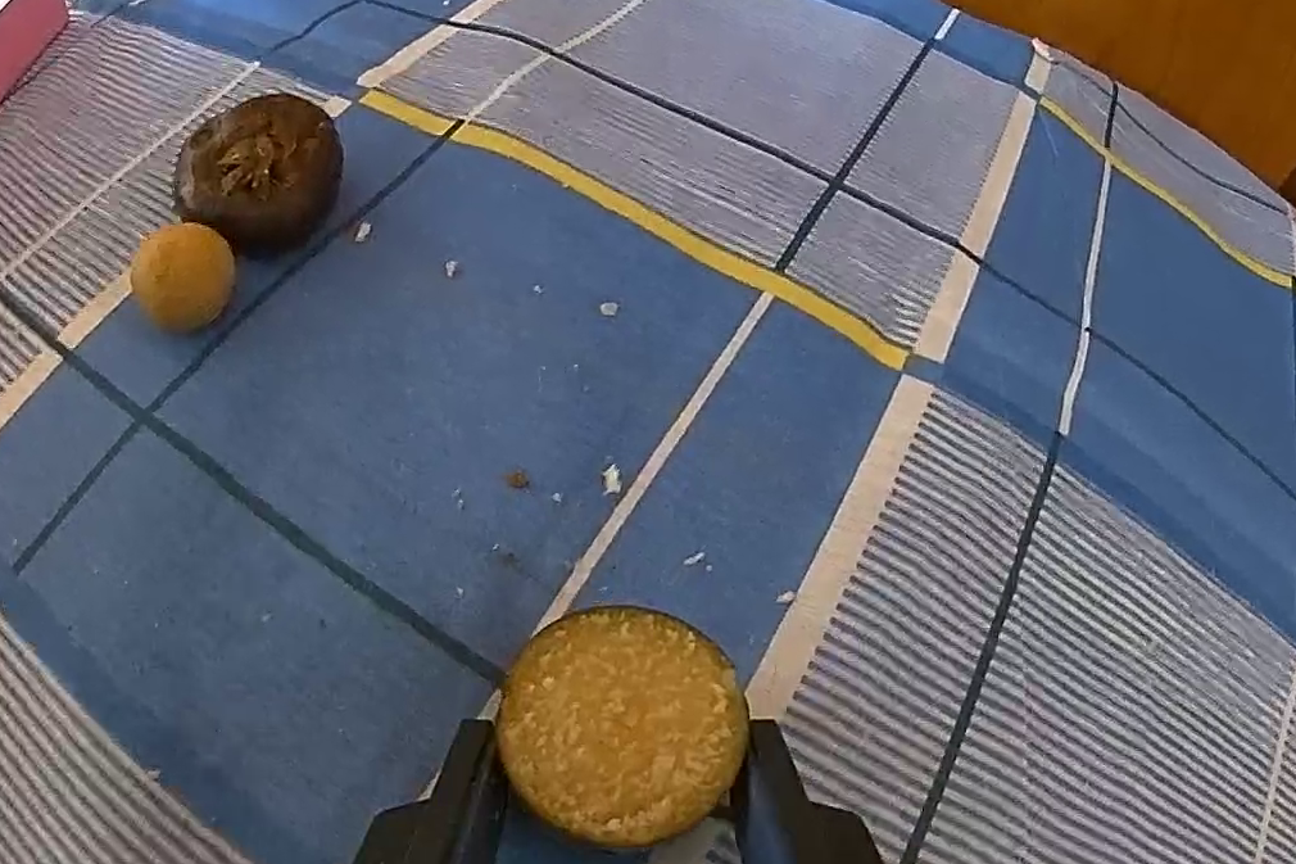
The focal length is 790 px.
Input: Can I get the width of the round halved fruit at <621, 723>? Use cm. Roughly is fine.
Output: 4 cm
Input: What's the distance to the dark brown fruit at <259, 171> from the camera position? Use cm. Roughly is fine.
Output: 15 cm
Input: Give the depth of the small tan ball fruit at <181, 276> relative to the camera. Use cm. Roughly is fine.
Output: 14 cm
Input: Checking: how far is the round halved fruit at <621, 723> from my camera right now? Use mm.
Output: 107 mm
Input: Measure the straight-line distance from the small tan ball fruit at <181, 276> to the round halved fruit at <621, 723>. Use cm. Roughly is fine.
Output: 12 cm
